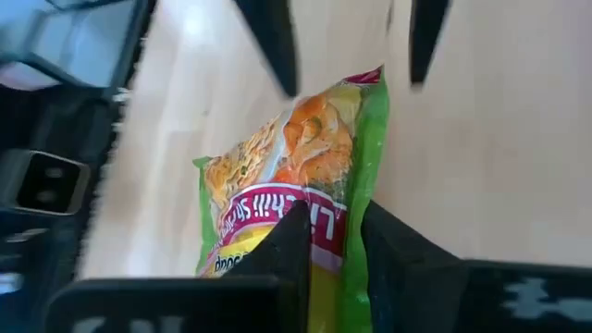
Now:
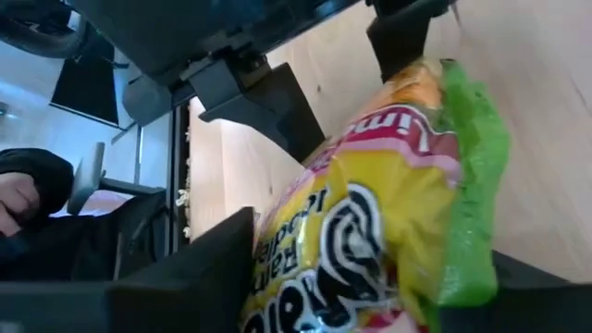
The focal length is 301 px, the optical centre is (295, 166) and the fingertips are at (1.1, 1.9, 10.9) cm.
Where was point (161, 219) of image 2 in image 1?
[94, 108]
